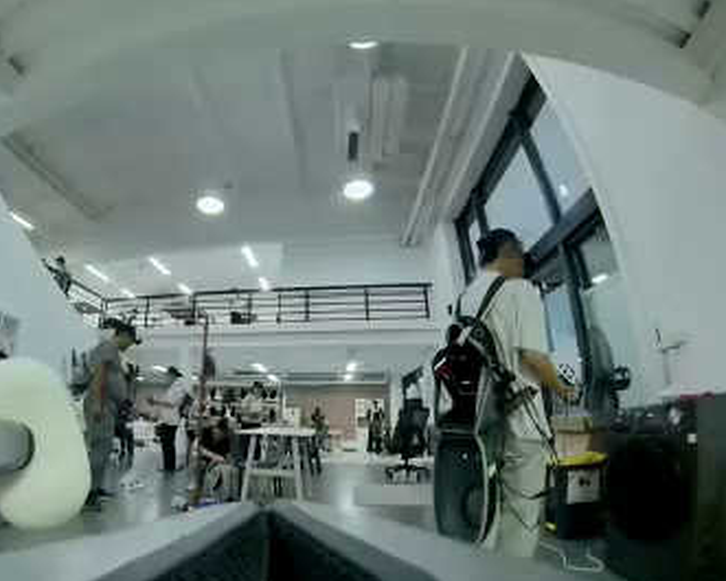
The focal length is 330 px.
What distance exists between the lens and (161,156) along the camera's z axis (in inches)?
188.36

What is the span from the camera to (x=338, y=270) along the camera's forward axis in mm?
6873

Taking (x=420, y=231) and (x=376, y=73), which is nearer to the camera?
(x=376, y=73)

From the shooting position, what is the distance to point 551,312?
358.8 centimetres

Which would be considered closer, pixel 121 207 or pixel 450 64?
pixel 450 64

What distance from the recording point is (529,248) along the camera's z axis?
3979mm

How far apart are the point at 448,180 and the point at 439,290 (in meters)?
1.91

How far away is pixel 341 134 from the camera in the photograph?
195.26 inches

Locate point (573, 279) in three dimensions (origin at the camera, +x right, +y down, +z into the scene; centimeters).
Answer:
(202.3, -14.0, 312.9)

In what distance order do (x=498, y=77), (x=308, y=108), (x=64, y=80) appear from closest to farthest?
1. (x=64, y=80)
2. (x=498, y=77)
3. (x=308, y=108)

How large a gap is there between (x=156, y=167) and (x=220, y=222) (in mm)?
1742

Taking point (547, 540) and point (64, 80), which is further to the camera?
point (547, 540)

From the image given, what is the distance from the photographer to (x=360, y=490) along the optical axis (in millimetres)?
3376

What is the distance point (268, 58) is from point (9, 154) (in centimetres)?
495.0

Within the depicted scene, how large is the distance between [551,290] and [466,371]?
297.4 centimetres

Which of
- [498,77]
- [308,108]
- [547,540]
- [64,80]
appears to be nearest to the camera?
[64,80]

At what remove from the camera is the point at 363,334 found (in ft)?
20.41

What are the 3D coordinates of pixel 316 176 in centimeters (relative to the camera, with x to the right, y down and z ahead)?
(-74.3, -201.1, 573.1)

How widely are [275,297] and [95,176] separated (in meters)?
4.28

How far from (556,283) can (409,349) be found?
11.393 ft

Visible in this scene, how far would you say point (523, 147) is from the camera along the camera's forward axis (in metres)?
3.88

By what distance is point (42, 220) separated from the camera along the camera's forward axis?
16.845 feet

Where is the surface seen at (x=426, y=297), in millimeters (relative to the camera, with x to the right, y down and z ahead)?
(1230, 119, 6602)
